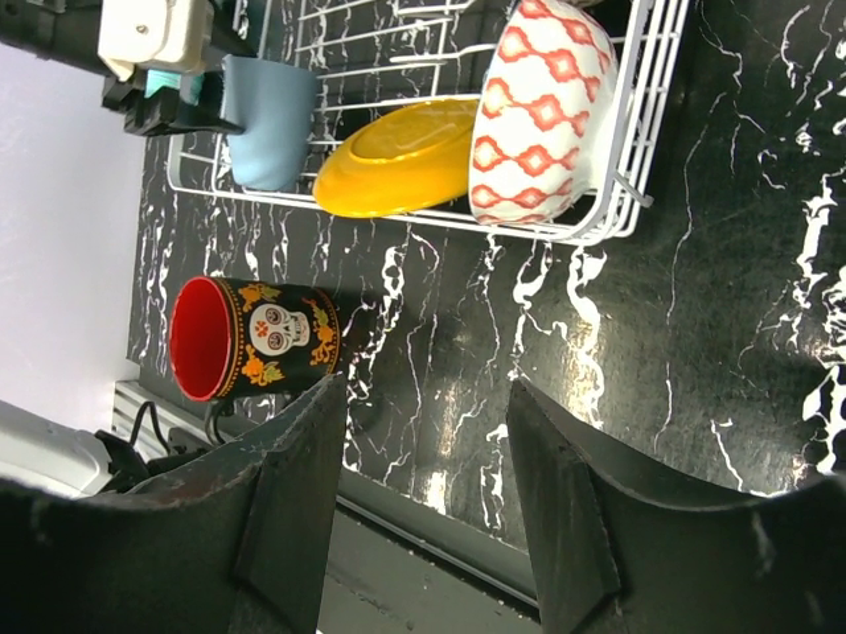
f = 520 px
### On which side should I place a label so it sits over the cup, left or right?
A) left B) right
A

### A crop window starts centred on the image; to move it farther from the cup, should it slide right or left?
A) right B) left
A

